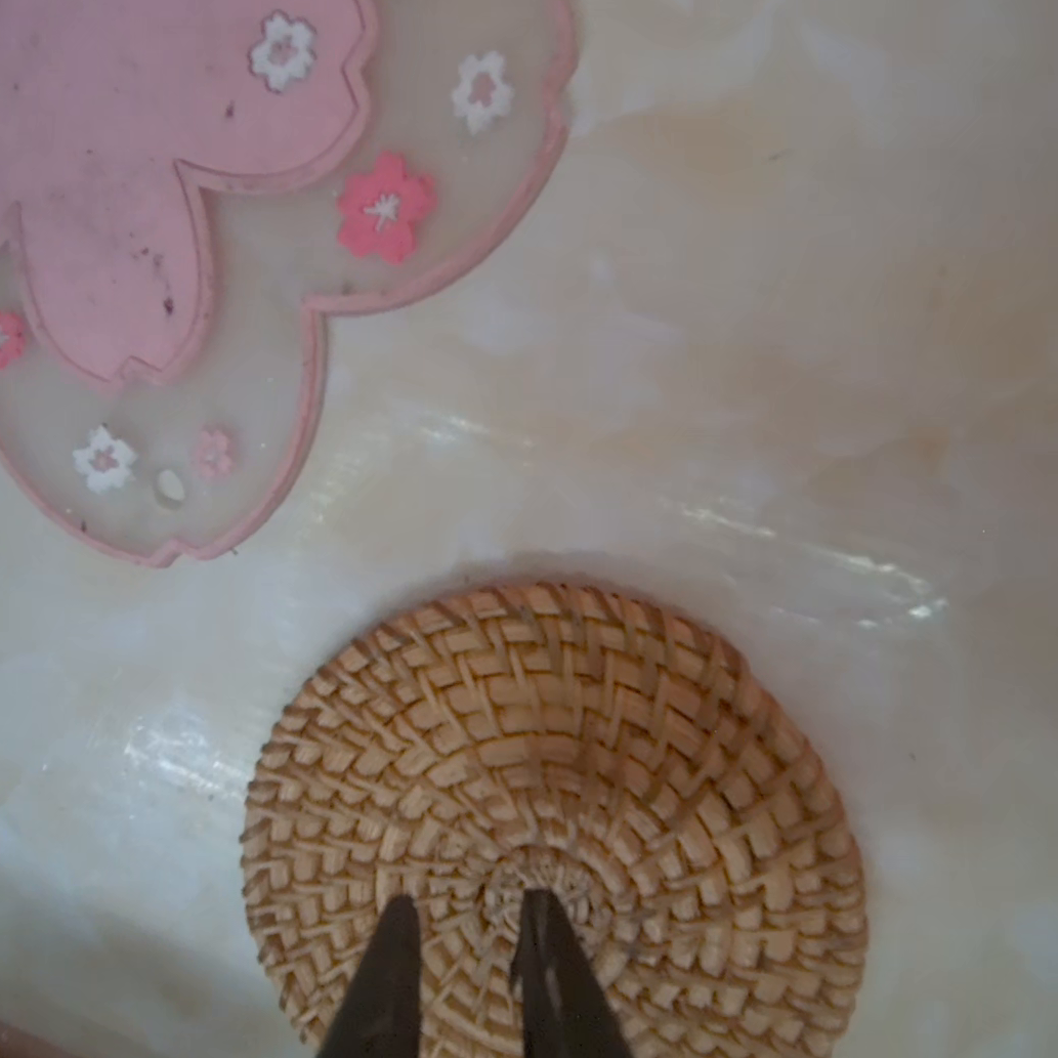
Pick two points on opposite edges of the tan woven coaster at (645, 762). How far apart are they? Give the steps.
True size: about 10.7 cm
Opposite edges: (246, 908), (857, 846)
Apparent size = sqrt((857 - 246)^2 + (908 - 846)^2) = 614 px
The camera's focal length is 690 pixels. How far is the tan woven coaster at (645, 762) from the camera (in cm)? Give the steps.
Distance from the camera = focal length * true size / apparent size = 690 * 10.7 / 614 = 12.0 cm
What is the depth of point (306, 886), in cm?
12.6
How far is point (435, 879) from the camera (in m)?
0.12
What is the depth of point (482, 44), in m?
0.10
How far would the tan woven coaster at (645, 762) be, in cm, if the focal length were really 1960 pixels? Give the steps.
Distance from the camera = focal length * true size / apparent size = 1960 * 10.7 / 614 = 34.2 cm
